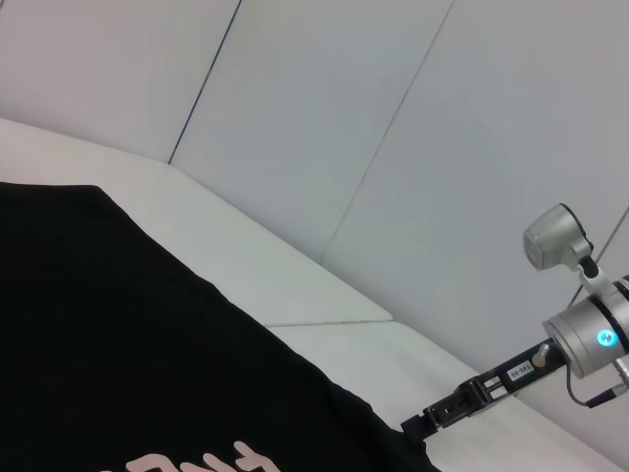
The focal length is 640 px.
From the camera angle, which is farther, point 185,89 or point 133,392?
point 185,89

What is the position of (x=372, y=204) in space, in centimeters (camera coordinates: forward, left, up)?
(107.7, -9.8, 5.3)

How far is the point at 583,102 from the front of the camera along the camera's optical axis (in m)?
0.924

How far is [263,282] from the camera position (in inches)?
33.72

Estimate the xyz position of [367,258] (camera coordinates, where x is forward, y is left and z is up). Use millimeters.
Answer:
(1080, -90, -37)

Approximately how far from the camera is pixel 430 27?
1.033m

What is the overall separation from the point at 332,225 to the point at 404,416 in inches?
19.56

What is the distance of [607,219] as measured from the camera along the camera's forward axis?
2.970 ft

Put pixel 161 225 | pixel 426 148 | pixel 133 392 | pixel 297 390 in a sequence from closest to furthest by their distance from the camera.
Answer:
1. pixel 133 392
2. pixel 297 390
3. pixel 161 225
4. pixel 426 148

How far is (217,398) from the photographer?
19.85 inches

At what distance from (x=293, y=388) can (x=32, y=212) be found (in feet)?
1.074

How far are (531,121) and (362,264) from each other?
1.145 ft

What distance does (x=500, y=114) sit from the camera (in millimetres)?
979

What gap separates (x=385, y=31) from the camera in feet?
3.508

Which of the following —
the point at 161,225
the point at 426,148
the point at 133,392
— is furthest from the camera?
the point at 426,148

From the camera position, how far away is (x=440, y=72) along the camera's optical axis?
102.5 centimetres

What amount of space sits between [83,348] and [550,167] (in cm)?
71.8

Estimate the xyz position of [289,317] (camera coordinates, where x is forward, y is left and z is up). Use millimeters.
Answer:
(779, 30, -100)

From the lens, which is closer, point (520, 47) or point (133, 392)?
point (133, 392)

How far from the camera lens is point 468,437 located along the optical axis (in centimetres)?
70.0

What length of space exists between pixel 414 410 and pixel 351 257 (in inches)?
16.94

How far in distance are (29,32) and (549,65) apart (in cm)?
77.2

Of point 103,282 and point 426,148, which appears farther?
point 426,148
